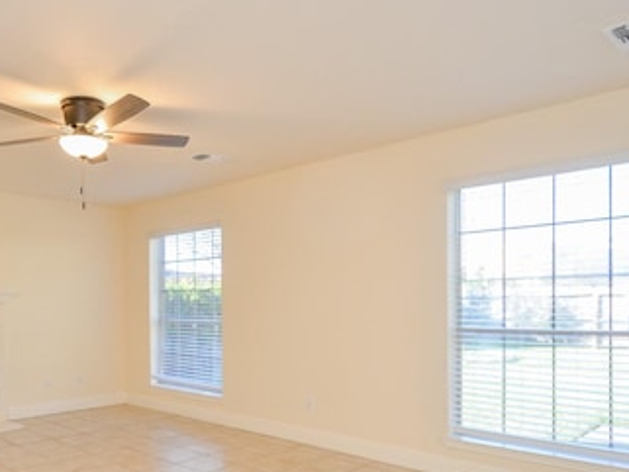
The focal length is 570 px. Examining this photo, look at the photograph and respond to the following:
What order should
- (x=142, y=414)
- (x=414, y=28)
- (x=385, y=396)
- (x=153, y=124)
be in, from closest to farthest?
1. (x=414, y=28)
2. (x=153, y=124)
3. (x=385, y=396)
4. (x=142, y=414)

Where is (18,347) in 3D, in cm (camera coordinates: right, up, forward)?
(-336, -126, 592)

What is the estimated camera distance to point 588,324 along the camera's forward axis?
4113mm

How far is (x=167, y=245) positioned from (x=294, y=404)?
2.70m

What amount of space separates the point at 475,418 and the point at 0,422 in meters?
4.70

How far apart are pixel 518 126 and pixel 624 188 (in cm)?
77

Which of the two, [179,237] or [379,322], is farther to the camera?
[179,237]

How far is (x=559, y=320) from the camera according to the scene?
4230mm

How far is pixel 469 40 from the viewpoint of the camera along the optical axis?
3124 mm

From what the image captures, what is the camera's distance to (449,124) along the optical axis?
4.54m

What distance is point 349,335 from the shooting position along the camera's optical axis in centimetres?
512

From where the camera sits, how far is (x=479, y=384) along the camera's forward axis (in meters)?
4.52

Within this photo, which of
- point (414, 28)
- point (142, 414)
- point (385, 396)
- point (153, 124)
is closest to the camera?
point (414, 28)

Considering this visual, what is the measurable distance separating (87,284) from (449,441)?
4.52 m

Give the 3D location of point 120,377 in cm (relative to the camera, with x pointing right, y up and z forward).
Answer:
(-253, -185, 703)

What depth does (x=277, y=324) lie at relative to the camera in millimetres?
5656

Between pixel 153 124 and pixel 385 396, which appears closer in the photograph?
pixel 153 124

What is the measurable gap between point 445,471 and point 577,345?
1.30 m

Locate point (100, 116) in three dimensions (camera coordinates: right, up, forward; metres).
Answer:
(-1.22, 0.68, 3.15)

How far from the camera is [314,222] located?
544 cm

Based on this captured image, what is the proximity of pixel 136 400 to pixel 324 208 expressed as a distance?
363cm

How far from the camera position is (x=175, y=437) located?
5.30m

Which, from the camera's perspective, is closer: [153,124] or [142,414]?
[153,124]
